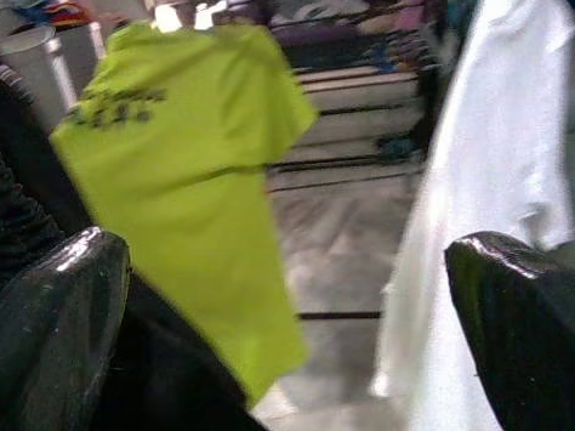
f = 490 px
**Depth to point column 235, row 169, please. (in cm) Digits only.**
64.0

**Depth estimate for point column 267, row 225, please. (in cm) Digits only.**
74.1

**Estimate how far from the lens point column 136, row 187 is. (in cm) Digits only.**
55.2

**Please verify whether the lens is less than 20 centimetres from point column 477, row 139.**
No

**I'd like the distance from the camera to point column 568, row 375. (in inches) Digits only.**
2.7

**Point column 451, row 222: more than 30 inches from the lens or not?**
No

